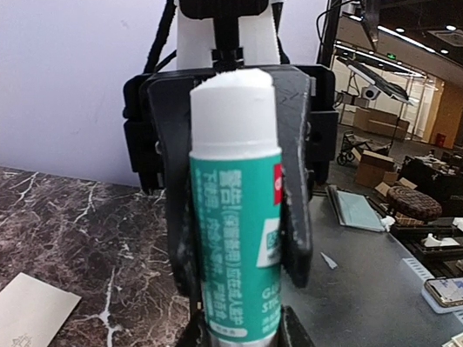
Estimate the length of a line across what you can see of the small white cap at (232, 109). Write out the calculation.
True span ≈ 1.9 cm
Endpoints: (230, 72), (236, 159)
Span in pixels = √((236 − 230)² + (159 − 72)²) = 87 px
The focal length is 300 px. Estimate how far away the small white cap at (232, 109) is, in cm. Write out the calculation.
Depth = focal length × true span / span in pixels = 300 × 1.9 / 87 = 6.6 cm
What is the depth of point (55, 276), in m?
0.358
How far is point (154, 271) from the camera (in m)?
0.430
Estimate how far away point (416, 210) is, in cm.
126.0
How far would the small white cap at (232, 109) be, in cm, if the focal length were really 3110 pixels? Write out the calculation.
Depth = focal length × true span / span in pixels = 3110 × 1.9 / 87 = 67.9 cm
